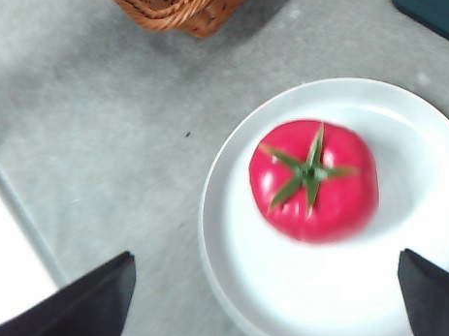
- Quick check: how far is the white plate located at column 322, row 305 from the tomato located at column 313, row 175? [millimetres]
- Approx. 88 millimetres.
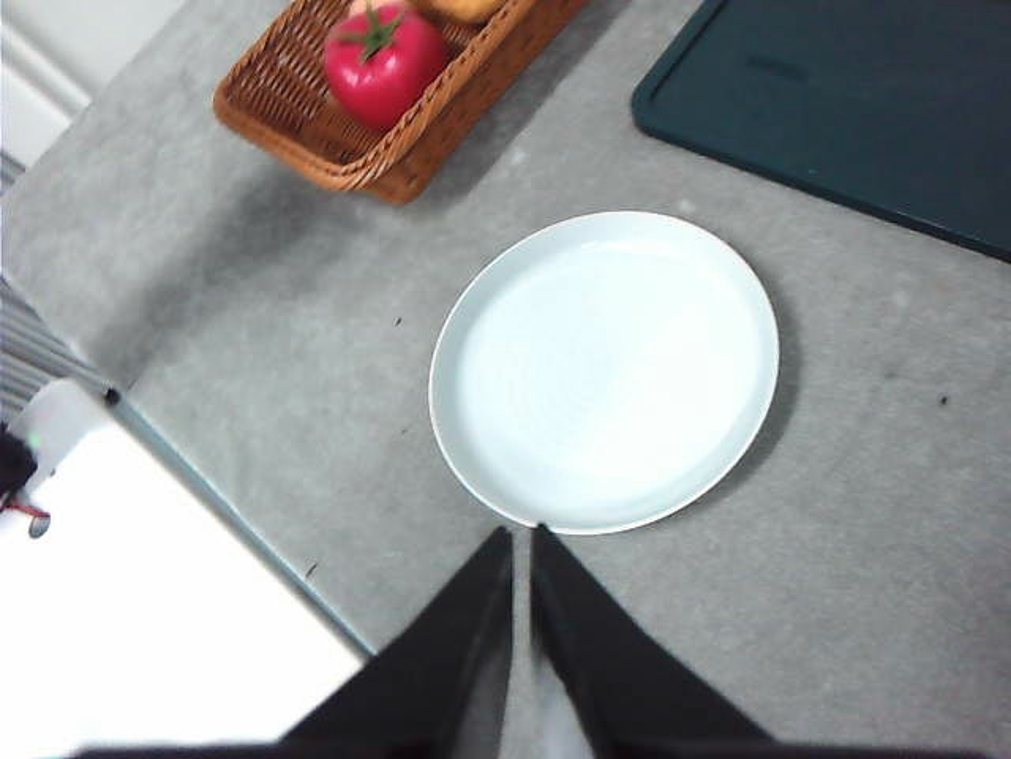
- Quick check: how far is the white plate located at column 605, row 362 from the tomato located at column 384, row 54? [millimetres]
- Approx. 261 millimetres.
